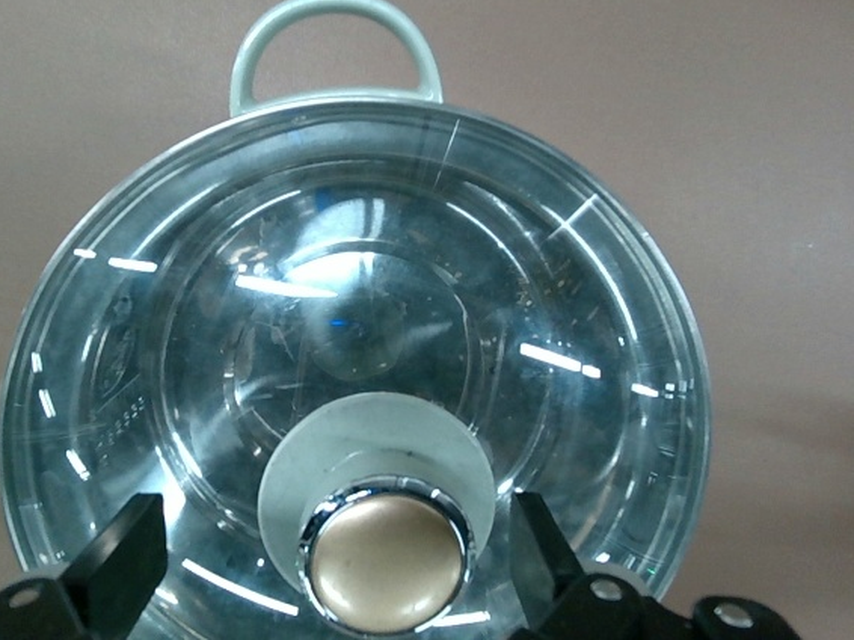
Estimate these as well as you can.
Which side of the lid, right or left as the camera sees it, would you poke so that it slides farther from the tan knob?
Left
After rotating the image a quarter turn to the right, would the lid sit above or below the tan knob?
Below
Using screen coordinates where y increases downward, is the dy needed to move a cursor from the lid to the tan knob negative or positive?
Positive
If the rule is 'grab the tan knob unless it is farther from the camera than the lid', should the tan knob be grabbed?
Yes
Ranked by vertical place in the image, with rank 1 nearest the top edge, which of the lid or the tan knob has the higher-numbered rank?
The tan knob
